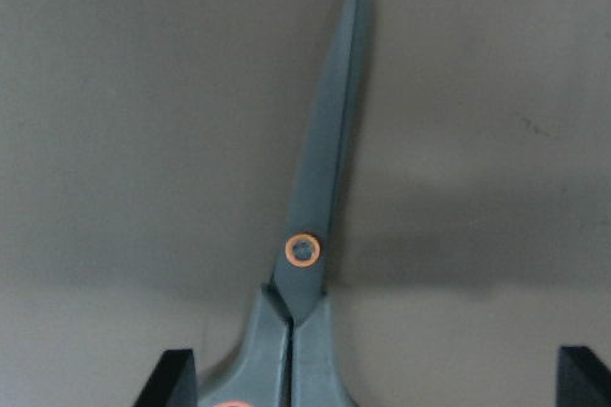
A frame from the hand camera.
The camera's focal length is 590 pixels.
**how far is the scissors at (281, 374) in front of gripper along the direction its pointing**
~1.1 in.

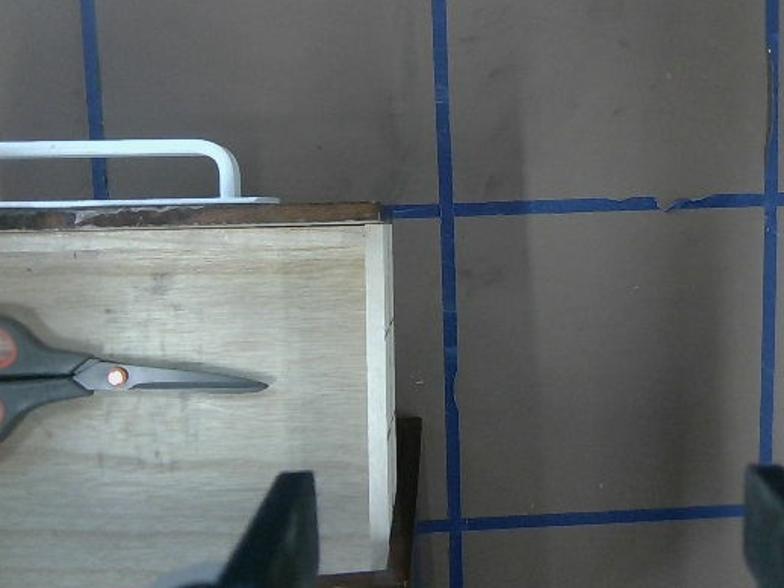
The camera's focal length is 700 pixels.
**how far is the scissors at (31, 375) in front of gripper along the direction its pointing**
~8.6 in.

